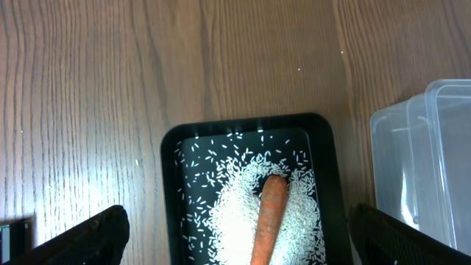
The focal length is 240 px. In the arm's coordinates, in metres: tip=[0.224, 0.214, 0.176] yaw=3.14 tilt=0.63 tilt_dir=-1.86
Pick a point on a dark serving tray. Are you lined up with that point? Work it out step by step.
Dark serving tray: at (305, 128)
Going straight down, the gripper lands at: (203, 184)
Offset right in the picture: about 0.124 m
Offset up in the picture: about 0.069 m
Picture right, in the arm's axes = (cos(yaw), sin(yaw)) = (cos(3.14), sin(3.14)) = (-1.000, 0.002)
Picture up, in the arm's axes = (-sin(yaw), cos(yaw)) = (-0.002, -1.000)
Move = offset right * picture right + offset up * picture up = 0.124 * (-1.000, 0.002) + 0.069 * (-0.002, -1.000) = (-0.124, -0.069) m
New position = tip + move = (0.224, 0.214) + (-0.124, -0.069) = (0.100, 0.145) m
Length of the move = sqrt((-0.124)^2 + (-0.069)^2) = 0.142 m
Lined up (within 0.02 m)? 0.142 >= 0.02, so no
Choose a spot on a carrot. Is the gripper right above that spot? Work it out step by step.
Carrot: at (275, 187)
Going straight down, the gripper lands at: (203, 184)
Offset right in the picture: about 0.077 m
Offset up in the picture: about -0.001 m
Picture right, in the arm's axes = (cos(yaw), sin(yaw)) = (cos(3.14), sin(3.14)) = (-1.000, 0.002)
Picture up, in the arm's axes = (-sin(yaw), cos(yaw)) = (-0.002, -1.000)
Move = offset right * picture right + offset up * picture up = 0.077 * (-1.000, 0.002) + (-0.001) * (-0.002, -1.000) = (-0.077, 0.001) m
New position = tip + move = (0.224, 0.214) + (-0.077, 0.001) = (0.147, 0.215) m
Length of the move = sqrt((-0.077)^2 + 0.001^2) = 0.077 m
Lined up (within 0.02 m)? 0.077 >= 0.02, so no
